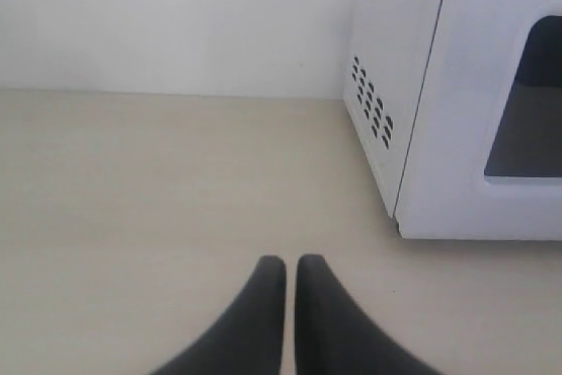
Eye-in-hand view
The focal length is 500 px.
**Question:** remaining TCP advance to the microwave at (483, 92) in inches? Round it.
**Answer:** About 9 inches

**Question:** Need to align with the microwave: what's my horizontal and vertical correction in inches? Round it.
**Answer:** Right: 5 inches, up: 0 inches

